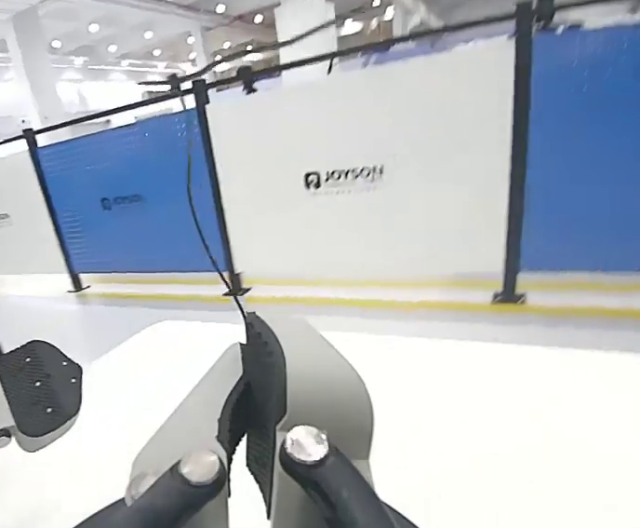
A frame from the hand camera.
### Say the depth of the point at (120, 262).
Roughly 280.3 centimetres.

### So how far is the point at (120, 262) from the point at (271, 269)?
I'd say 105.6 centimetres.

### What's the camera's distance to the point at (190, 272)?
About 268.5 centimetres.

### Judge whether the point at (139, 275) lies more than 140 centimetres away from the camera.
Yes.

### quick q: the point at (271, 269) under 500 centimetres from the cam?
Yes.

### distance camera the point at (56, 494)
Depth: 33.4 centimetres.

